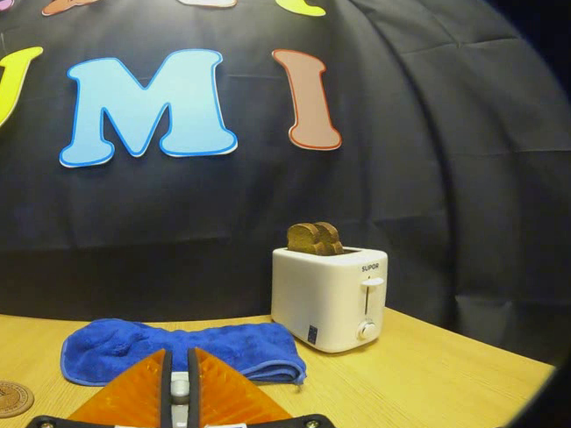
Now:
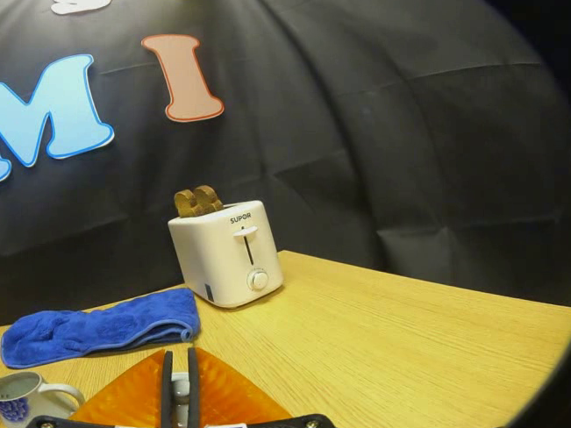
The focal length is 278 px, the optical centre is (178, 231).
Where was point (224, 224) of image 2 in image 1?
[355, 270]
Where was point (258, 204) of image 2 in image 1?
[383, 256]
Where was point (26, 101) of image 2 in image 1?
[144, 85]
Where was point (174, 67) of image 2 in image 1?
[301, 88]
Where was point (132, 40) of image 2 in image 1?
[260, 48]
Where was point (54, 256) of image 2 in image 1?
[139, 260]
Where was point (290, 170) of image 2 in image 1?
[391, 221]
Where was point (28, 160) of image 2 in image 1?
[136, 149]
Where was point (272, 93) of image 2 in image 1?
[387, 136]
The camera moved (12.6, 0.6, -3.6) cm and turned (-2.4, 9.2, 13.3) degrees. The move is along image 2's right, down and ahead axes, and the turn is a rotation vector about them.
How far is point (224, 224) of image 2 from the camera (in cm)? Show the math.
Match in image 1: (355, 270)
Lens distortion: too large to triangulate
Estimated depth ≈ 39.0 cm
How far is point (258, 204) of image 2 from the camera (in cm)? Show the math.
Match in image 1: (383, 256)
Lens distortion: too large to triangulate
Estimated depth ≈ 40.8 cm
